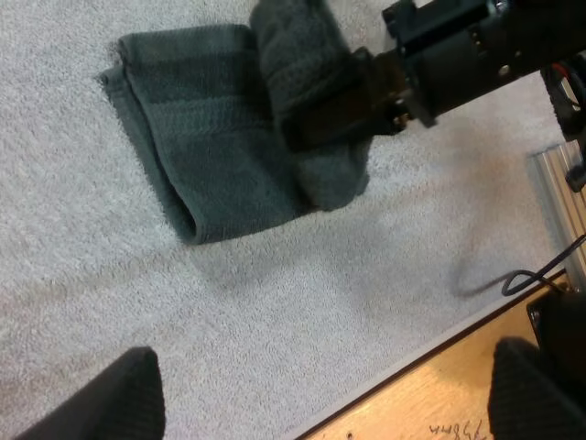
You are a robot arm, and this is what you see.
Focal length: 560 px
* **depth at the spot at pixel <46, 156>:** 0.32 meters.
* **less depth (the wooden worktop @ <440, 404> vs the spot at pixel <302, 146>):** The spot at pixel <302, 146>.
* **more distant: the spot at pixel <504, 36> or the spot at pixel <411, 334>:** The spot at pixel <411, 334>.
* **the spot at pixel <30, 55>–the wooden worktop @ <440, 404> distance:** 0.39 meters.
* **the spot at pixel <91, 413> vs the spot at pixel <30, 55> nearer camera:** The spot at pixel <91, 413>.
* **the spot at pixel <107, 245> distance from viewpoint:** 0.33 meters.
* **estimated 3D distance, the spot at pixel <46, 156> to the spot at pixel <302, 146>:** 0.15 meters.
